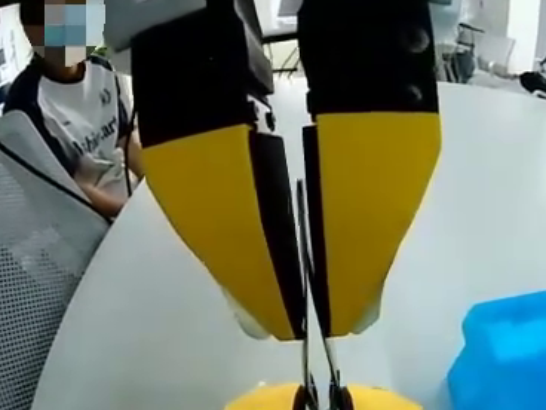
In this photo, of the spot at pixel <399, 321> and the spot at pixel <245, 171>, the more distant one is the spot at pixel <399, 321>.
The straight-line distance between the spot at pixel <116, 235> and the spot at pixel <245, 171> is 260 mm.
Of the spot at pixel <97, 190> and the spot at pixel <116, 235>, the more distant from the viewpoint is the spot at pixel <97, 190>.
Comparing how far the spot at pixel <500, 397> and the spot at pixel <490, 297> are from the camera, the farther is the spot at pixel <490, 297>.
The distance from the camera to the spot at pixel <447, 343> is 140 mm.
